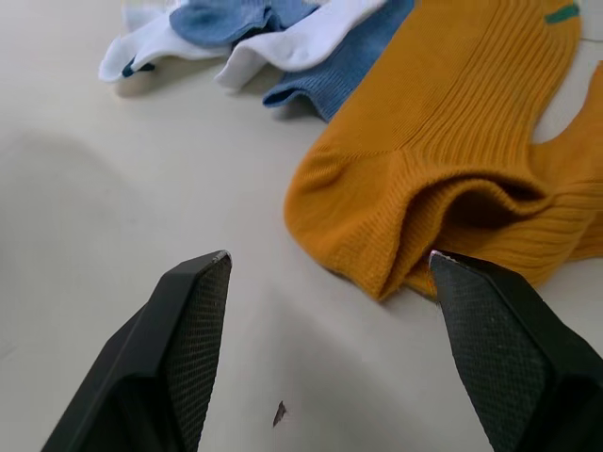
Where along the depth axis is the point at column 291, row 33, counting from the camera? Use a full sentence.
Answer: Looking through the camera, the point at column 291, row 33 is about 7.7 in away.
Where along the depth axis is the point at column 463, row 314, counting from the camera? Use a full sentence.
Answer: Looking through the camera, the point at column 463, row 314 is about 3.3 in away.
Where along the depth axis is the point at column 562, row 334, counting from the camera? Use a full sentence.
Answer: Looking through the camera, the point at column 562, row 334 is about 2.4 in away.
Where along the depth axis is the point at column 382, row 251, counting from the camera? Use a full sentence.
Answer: Looking through the camera, the point at column 382, row 251 is about 4.6 in away.
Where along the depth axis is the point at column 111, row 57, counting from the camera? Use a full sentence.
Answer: Looking through the camera, the point at column 111, row 57 is about 9.8 in away.
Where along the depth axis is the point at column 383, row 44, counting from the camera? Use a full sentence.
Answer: Looking through the camera, the point at column 383, row 44 is about 7.2 in away.
